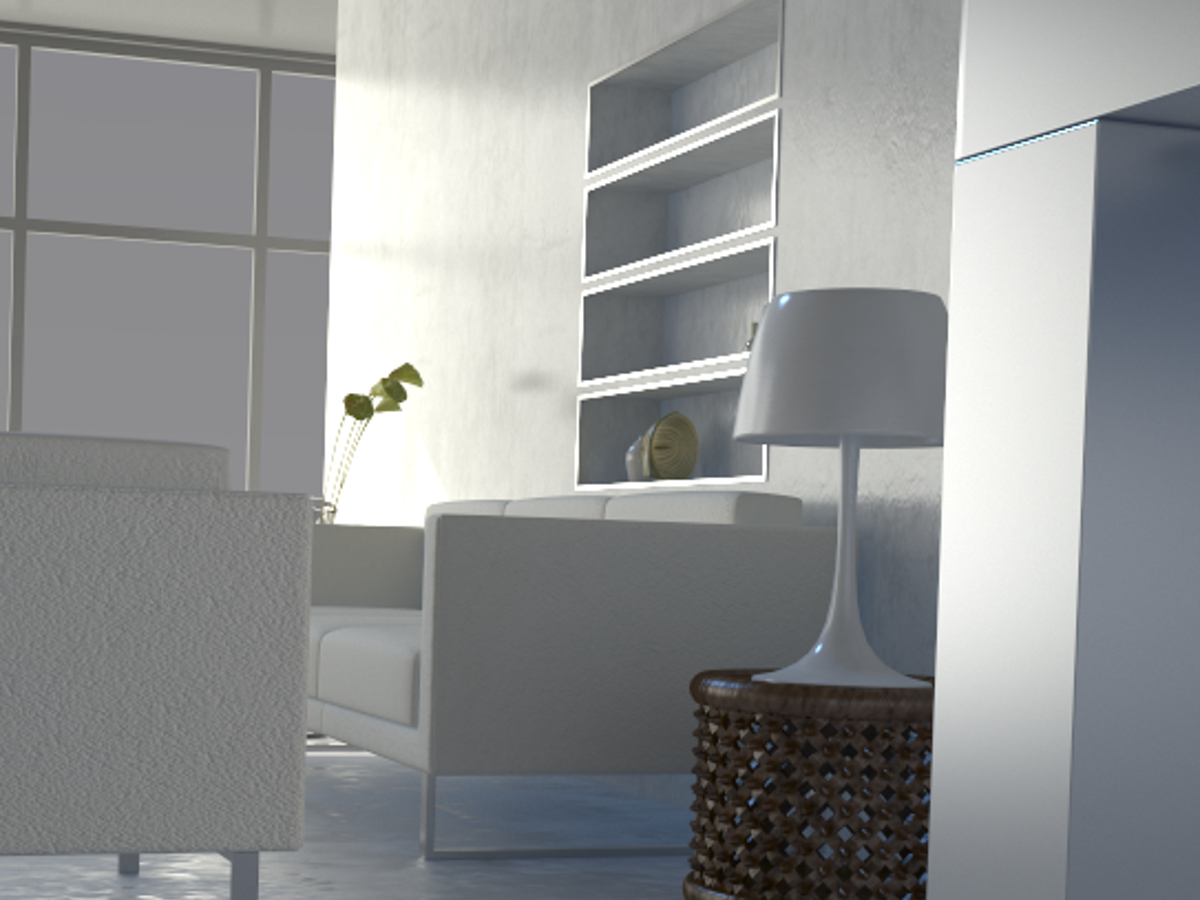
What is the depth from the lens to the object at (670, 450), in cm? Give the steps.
Edges: (672, 412), (672, 480)
True size across the line of sight ≈ 15.7 cm
Size in the image = 480 − 412 = 68 px
Focal length ≈ 1960 px
Depth = focal length × true size ÷ size in the image = 1960 × 15.7 ÷ 68 = 452.5 cm
